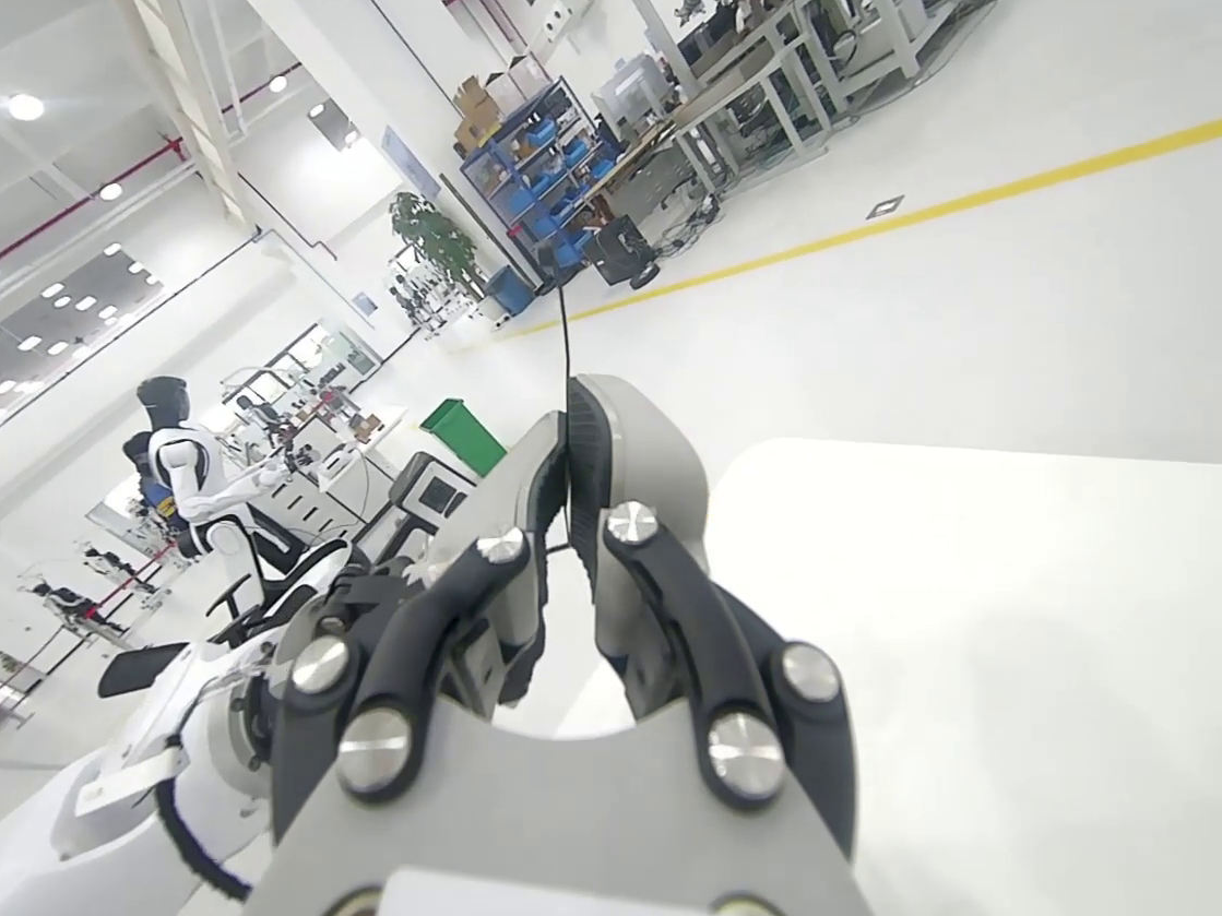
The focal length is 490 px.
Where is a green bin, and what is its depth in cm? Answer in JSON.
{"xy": [452, 421], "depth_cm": 255.5}
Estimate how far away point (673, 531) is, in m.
0.093
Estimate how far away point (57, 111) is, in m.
4.928
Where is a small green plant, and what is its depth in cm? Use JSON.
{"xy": [418, 222], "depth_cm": 518.7}
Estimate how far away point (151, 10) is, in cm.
468.6
